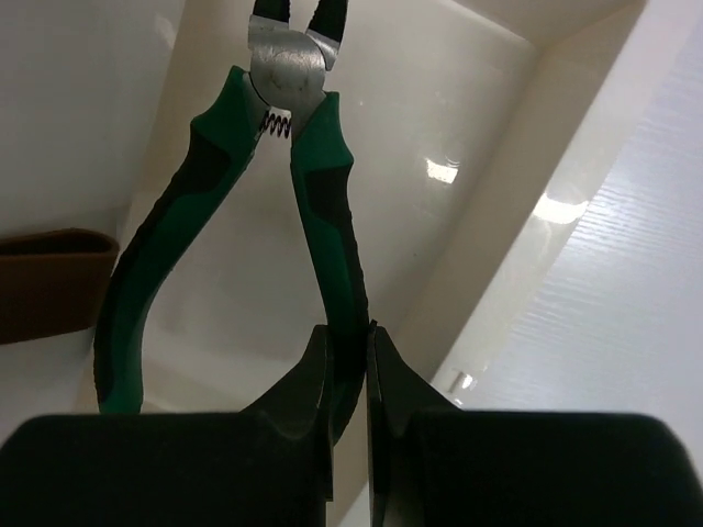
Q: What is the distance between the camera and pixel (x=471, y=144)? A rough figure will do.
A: ~18 centimetres
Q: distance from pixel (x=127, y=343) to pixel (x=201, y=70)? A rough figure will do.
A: ~12 centimetres
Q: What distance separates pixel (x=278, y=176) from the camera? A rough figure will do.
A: ~19 centimetres
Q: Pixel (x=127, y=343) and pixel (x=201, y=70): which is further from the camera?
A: Pixel (x=201, y=70)
